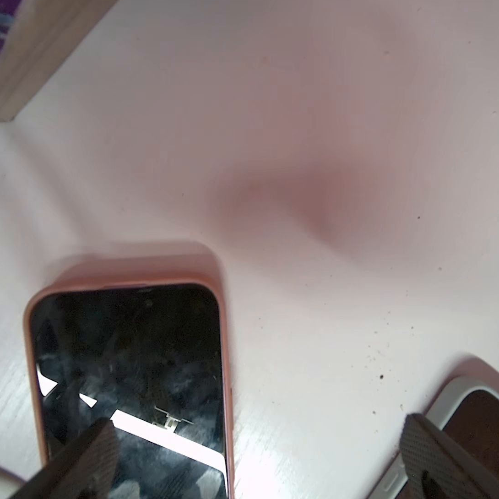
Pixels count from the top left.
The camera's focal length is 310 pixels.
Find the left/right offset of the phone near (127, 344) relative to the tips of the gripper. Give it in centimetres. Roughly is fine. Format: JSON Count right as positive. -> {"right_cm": -5}
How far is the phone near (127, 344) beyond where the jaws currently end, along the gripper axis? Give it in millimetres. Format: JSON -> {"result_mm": 31}
